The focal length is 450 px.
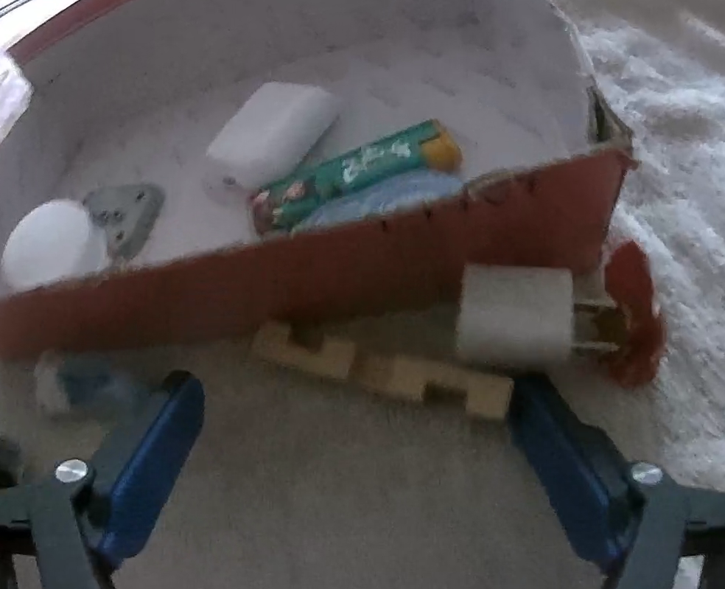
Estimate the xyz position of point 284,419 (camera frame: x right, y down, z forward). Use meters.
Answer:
(-0.023, 0.038, 0.132)

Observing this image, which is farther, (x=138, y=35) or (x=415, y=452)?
(x=138, y=35)

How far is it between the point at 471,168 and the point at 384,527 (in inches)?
4.81

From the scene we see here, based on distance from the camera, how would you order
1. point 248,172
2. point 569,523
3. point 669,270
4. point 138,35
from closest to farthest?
point 569,523
point 669,270
point 248,172
point 138,35

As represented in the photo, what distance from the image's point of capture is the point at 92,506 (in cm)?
6.5

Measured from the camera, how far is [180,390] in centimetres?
10.0

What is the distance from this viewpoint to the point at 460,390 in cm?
11.5

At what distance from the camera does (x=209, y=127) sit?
214 mm

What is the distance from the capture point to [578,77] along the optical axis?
0.103 m

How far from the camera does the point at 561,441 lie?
8.5 centimetres

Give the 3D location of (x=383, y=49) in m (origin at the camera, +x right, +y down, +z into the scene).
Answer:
(0.012, -0.128, 0.211)

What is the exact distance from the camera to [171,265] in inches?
4.18

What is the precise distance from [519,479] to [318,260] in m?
0.077

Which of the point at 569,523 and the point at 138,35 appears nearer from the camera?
the point at 569,523

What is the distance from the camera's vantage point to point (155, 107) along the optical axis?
0.242m

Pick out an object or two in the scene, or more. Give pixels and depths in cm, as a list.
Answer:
- notched wooden block (380, 371): 12.3 cm
- white rounded case (272, 128): 16.6 cm
- grey perforated plate (125, 212): 18.7 cm
- green packet (351, 176): 15.4 cm
- white plug adapter (512, 316): 10.4 cm

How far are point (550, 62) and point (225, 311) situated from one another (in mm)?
139

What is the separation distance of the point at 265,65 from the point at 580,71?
183mm
